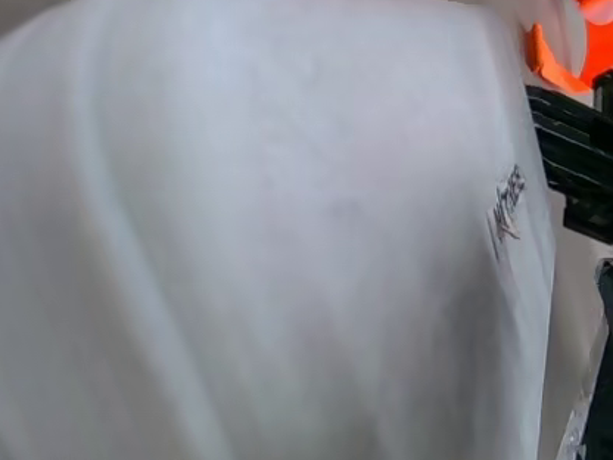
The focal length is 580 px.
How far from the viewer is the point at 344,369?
2.65 inches

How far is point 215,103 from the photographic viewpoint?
71 mm

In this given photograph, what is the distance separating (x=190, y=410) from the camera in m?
0.061

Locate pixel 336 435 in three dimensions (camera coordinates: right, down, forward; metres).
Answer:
(0.003, 0.024, 0.066)

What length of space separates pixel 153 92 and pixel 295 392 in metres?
0.038

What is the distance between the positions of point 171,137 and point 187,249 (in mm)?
13

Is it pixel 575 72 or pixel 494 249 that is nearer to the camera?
pixel 494 249

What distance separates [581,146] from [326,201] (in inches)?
6.50

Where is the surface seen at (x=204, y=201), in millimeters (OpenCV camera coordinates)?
(-11, -3, 66)

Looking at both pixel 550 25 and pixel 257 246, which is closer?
pixel 257 246

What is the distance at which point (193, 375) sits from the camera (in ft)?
0.201

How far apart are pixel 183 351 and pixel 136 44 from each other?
0.035 meters

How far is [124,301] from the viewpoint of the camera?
6.0 cm

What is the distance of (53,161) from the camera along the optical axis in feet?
0.204

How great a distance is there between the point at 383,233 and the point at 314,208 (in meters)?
0.012

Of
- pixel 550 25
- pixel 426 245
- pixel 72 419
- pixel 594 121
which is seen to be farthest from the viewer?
pixel 550 25

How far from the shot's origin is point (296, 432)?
0.220 ft

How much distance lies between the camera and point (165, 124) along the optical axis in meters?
0.066

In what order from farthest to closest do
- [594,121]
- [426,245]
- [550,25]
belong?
[550,25], [594,121], [426,245]

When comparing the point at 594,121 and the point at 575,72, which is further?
the point at 575,72

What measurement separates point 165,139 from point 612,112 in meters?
0.210

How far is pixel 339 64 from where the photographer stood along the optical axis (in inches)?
3.20

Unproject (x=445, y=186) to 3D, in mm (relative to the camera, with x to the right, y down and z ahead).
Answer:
(23, -7, 96)
